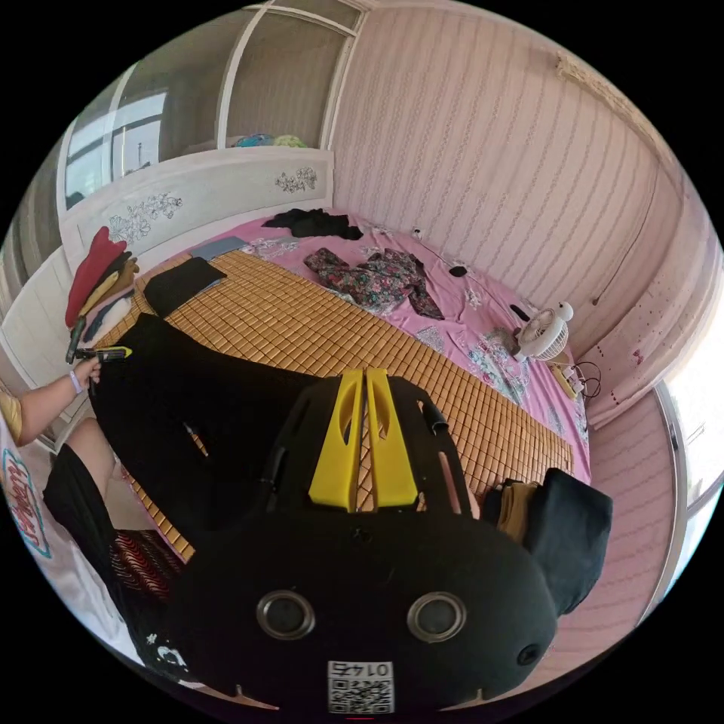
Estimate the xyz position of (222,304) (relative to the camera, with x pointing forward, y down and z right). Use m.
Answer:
(0.576, -0.214, -0.453)

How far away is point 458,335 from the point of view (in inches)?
28.60

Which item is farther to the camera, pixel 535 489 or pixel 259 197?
pixel 259 197

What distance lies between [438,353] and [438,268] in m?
0.684

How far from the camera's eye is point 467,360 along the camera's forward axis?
0.656m

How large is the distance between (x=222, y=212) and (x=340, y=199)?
987mm

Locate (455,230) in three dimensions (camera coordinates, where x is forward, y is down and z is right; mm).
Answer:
(1194, -968, 643)

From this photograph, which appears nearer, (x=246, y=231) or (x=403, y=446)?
(x=403, y=446)

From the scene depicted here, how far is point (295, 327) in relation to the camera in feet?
1.894

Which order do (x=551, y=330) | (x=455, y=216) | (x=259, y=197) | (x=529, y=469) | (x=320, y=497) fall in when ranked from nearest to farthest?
(x=320, y=497) → (x=529, y=469) → (x=551, y=330) → (x=259, y=197) → (x=455, y=216)

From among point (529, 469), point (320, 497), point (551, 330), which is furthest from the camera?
point (551, 330)

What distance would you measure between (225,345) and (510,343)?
1.061 m

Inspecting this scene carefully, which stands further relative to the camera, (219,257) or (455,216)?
(455,216)

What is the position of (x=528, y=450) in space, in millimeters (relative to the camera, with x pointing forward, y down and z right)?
(488, 236, 490)

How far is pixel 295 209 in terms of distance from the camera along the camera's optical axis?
41.30 inches

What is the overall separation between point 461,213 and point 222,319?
1507 millimetres

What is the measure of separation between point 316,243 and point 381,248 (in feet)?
1.160

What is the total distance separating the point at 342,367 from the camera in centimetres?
52.8

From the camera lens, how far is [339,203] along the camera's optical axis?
1416 millimetres

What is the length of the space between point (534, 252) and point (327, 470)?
1690 millimetres

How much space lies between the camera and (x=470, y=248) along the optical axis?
4.025 ft

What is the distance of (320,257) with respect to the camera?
812 mm

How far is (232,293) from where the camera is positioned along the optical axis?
0.613m
